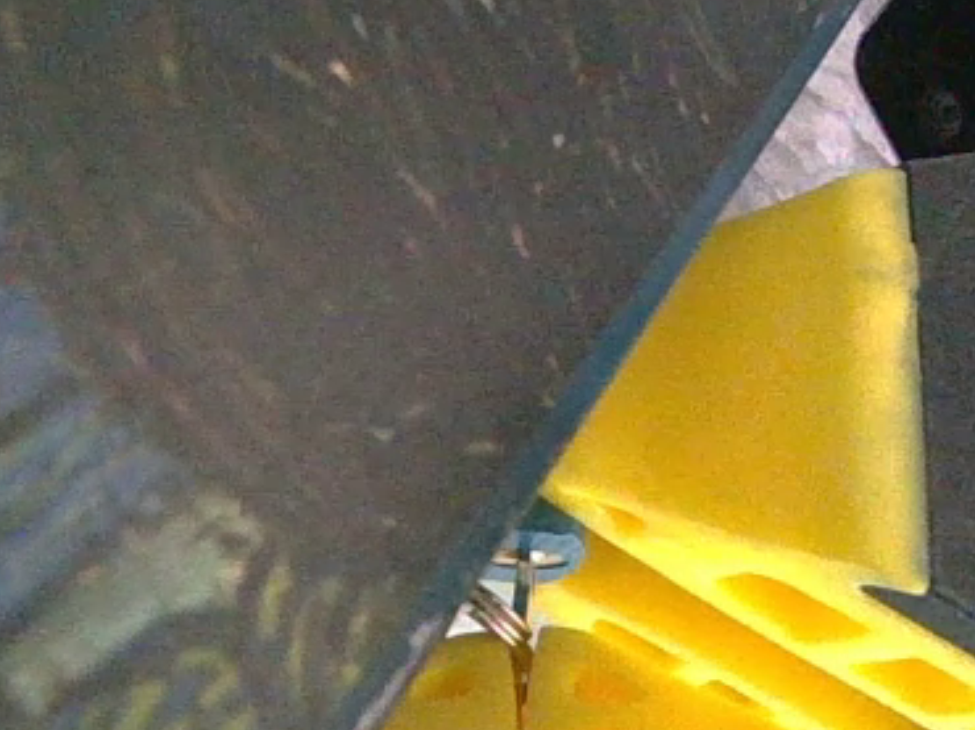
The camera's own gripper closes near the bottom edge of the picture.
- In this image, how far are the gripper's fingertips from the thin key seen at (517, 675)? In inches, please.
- 0.5 in
